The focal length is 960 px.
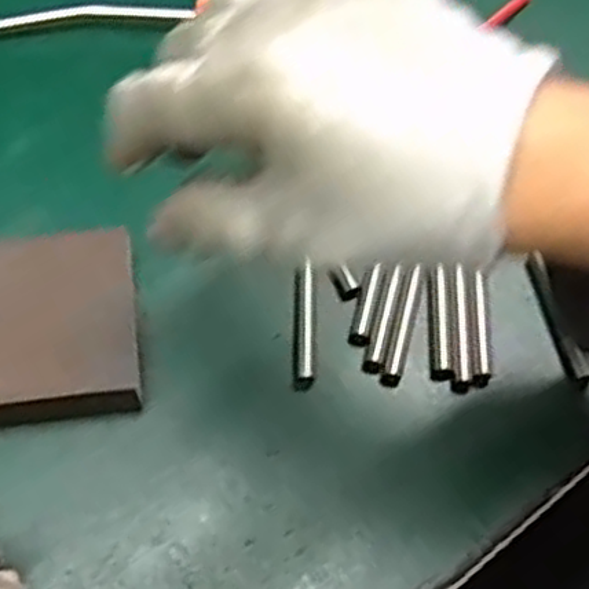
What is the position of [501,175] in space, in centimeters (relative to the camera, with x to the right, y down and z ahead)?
(4.8, -2.8, 22.2)

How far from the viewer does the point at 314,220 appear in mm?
244

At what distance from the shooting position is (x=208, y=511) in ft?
1.186

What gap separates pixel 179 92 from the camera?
0.242 metres

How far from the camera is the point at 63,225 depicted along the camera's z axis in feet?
1.327

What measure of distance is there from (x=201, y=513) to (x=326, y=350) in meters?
0.081

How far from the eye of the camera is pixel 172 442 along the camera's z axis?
0.373m

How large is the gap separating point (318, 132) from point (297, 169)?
0.037 feet

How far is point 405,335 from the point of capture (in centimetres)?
37.9

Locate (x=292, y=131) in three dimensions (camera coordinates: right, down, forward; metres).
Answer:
(-0.001, -0.040, 0.230)

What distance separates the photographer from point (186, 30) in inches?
10.39

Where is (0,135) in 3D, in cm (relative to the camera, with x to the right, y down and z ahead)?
(-13.3, -7.2, 42.6)

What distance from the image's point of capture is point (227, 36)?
0.248 m

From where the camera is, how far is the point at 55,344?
0.365 metres
